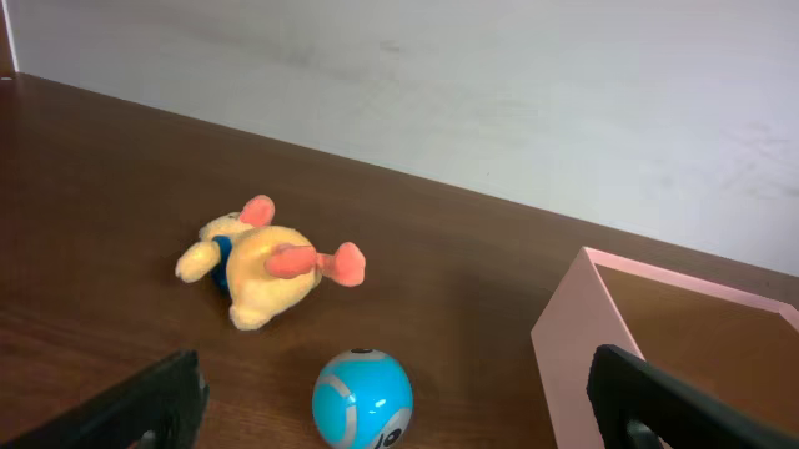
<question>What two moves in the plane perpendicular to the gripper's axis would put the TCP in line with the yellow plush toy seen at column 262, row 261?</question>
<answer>left: 9.5 cm, then down: 7.2 cm</answer>
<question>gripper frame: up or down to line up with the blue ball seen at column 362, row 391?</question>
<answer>down</answer>
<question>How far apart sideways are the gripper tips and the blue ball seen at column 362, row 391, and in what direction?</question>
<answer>left: 2.0 cm</answer>
